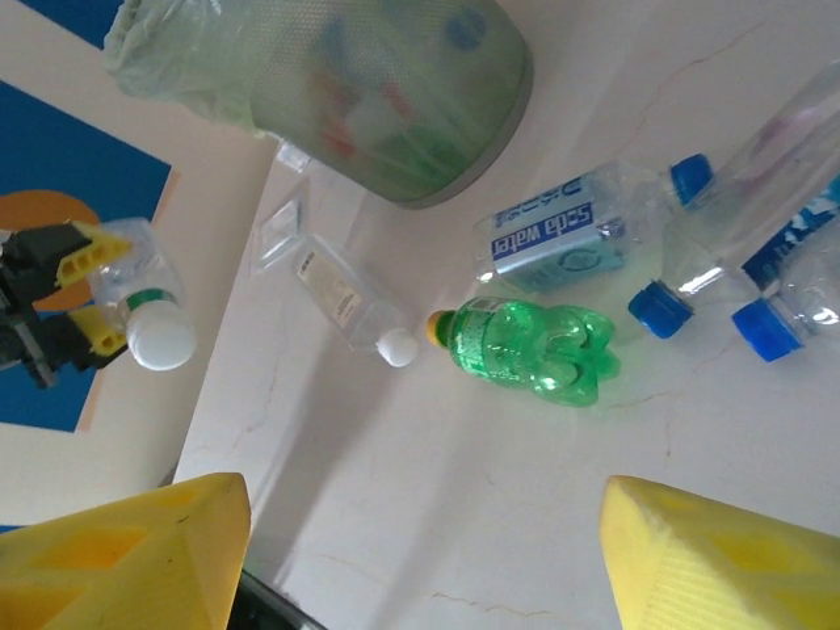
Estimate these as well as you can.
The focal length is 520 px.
Along the viewing direction, how far away is the blue-cap bottles near (558, 243)? 33.4 cm.
Check: the blue-cap bottles near (558, 243) lies to the left of the end effector? (Y/N) N.
